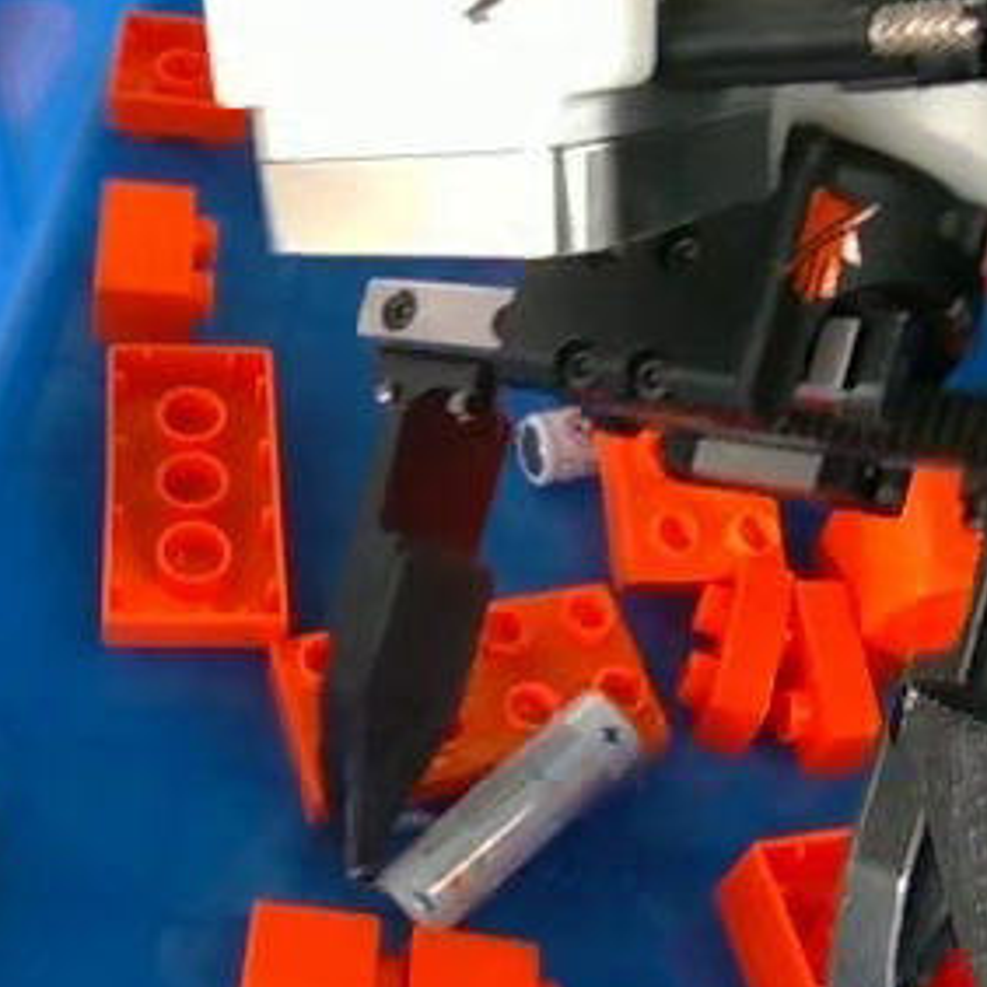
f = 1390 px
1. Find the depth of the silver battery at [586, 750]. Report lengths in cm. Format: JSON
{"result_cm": 20.7}
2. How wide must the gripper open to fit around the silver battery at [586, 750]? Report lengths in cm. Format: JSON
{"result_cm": 1.2}
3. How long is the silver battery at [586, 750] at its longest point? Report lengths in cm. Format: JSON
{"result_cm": 4.4}
